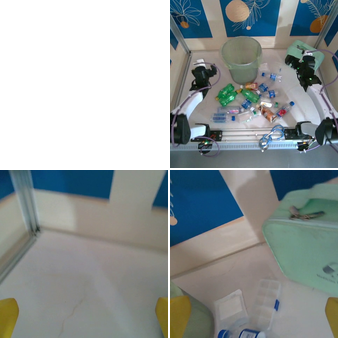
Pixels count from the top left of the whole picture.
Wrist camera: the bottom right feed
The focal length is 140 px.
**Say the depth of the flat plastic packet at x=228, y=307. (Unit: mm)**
404 millimetres

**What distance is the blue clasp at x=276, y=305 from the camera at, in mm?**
346 millimetres

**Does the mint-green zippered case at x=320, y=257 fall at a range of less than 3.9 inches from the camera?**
no

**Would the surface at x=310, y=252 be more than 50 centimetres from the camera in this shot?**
no

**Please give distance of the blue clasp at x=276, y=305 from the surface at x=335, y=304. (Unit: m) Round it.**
0.28 metres

